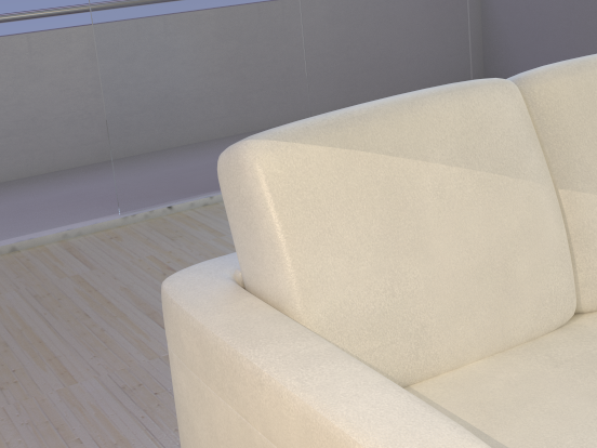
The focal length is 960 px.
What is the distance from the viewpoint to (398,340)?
1.68 meters

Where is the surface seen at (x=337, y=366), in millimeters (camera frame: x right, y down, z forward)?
(56, 202, 1379)

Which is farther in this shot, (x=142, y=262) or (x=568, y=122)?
(x=142, y=262)

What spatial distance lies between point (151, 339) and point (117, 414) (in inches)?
18.4

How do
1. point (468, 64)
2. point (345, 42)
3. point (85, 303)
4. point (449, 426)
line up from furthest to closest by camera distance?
point (468, 64), point (345, 42), point (85, 303), point (449, 426)

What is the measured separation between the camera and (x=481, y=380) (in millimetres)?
1697

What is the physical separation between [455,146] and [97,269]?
2156mm

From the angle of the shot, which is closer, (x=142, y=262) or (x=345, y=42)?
(x=142, y=262)

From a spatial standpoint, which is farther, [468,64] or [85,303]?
[468,64]

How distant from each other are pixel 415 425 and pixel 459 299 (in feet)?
1.84

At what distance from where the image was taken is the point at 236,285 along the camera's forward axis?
173cm

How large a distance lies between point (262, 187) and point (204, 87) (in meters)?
2.71

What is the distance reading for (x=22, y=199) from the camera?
4.61 meters

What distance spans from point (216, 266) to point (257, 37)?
2669 millimetres

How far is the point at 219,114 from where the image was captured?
4.32 metres

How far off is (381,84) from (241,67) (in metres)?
0.78

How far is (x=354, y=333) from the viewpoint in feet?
5.40

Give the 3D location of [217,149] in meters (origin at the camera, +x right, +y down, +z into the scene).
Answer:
(-0.37, -0.34, 4.35)

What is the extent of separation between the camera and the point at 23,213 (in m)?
4.36

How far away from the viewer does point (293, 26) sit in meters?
4.41

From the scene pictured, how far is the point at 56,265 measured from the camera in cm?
373

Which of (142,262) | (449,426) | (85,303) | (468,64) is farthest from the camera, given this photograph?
(468,64)

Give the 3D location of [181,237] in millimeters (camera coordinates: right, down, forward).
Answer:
(-478, 54, 3926)
